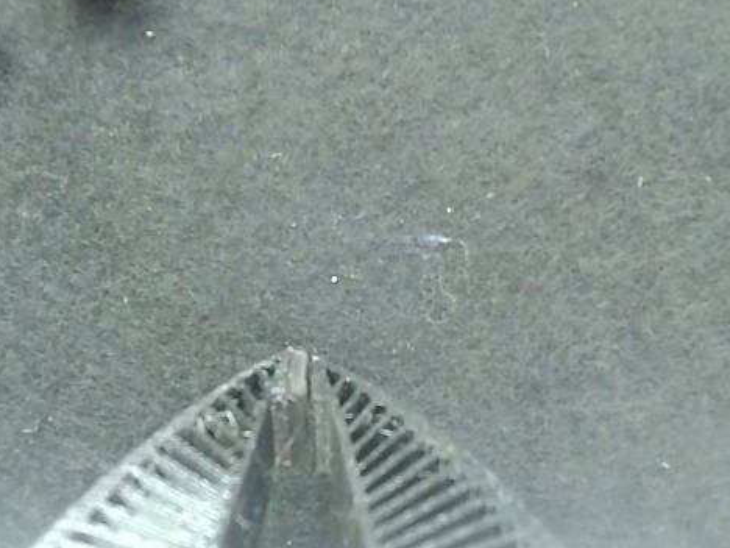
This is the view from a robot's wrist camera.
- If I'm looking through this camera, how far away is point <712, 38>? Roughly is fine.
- Roughly 14cm.
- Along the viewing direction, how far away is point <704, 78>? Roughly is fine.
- Roughly 14cm.
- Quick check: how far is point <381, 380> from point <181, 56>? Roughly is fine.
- Roughly 8cm.
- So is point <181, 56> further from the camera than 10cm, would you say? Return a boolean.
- True
